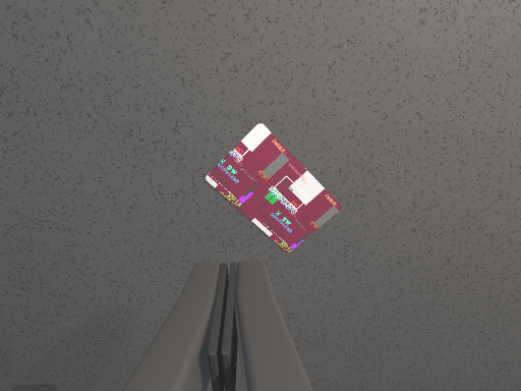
the spot at pixel <425, 334> vertical alignment error from the gripper's centerline, hand camera: 150mm down
in-plane offset from the gripper axis to the spot at pixel <368, 334>: 110mm right; 148mm down
gripper tip distance to the card: 112mm
the spot at pixel <471, 239> left/right from fingers: 179mm right
end effector to the spot at pixel <471, 239> axial: 113mm
the spot at pixel <425, 334> L/R of the fingertips: right
